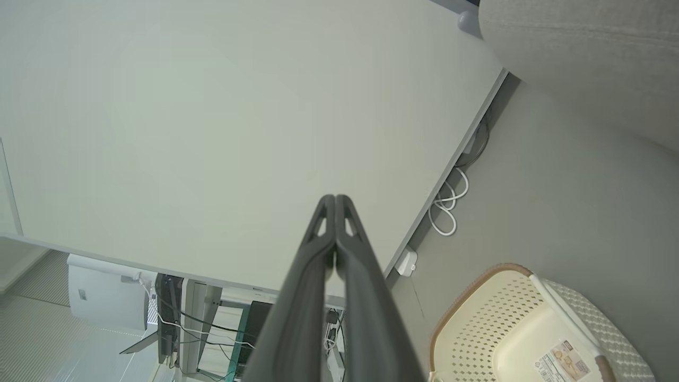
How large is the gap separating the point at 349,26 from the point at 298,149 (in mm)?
305

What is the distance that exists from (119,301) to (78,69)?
0.808 meters

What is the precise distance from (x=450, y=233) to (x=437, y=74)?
44.8 centimetres

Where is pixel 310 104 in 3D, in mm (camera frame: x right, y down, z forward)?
(-66, -204, 624)

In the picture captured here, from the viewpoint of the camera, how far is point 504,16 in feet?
0.921

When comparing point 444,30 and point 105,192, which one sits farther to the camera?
point 105,192

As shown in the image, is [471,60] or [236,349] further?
[236,349]

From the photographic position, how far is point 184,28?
0.526 m

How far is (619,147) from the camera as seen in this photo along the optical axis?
41.2 centimetres

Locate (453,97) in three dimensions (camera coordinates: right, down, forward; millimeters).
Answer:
(292, -228, 644)

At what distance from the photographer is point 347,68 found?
0.591 meters

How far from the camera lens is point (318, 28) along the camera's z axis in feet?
1.796

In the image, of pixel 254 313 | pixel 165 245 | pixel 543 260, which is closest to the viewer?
pixel 543 260

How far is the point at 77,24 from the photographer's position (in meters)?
0.500

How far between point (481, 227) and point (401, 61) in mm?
459

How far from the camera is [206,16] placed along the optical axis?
0.520m

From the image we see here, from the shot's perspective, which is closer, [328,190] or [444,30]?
[444,30]

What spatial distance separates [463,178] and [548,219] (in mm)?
288

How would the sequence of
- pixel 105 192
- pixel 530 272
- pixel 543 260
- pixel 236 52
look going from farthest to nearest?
1. pixel 105 192
2. pixel 236 52
3. pixel 543 260
4. pixel 530 272

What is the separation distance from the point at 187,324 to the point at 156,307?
164 mm

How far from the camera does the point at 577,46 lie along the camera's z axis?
0.662 ft

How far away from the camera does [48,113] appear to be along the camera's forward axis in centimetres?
57.6

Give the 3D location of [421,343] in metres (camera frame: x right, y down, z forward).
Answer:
(0.248, 0.455, 0.751)
